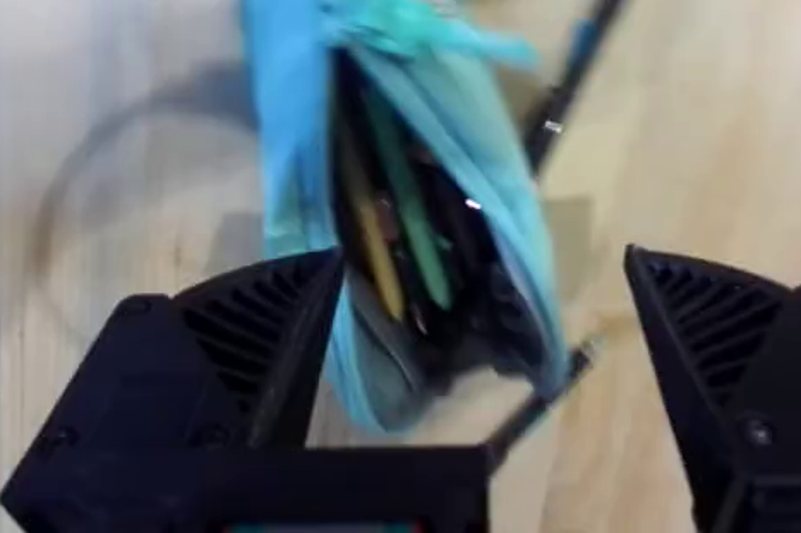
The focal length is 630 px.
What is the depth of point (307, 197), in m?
0.23
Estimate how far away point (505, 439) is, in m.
0.35
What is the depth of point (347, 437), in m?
0.34
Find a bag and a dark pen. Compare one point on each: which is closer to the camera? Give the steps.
Bag: pixel (369, 52), depth ≈ 20.0 cm
Dark pen: pixel (544, 122), depth ≈ 30.7 cm
Compare the depths: 20.0 < 30.7
Answer: bag
